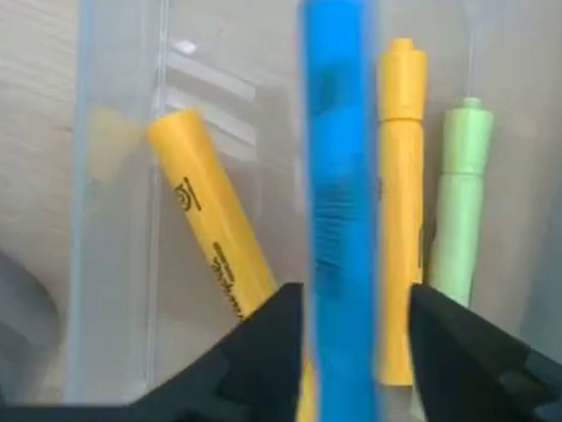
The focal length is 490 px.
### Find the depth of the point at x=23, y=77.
165 mm

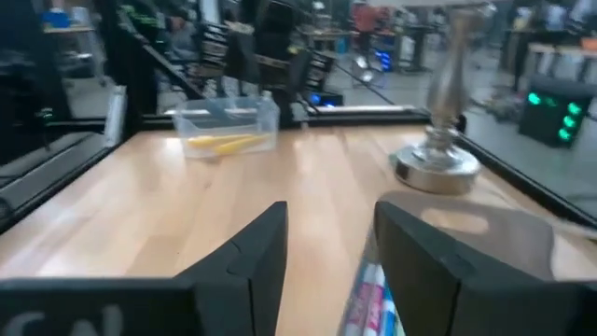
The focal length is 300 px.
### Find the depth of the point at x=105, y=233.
347 mm

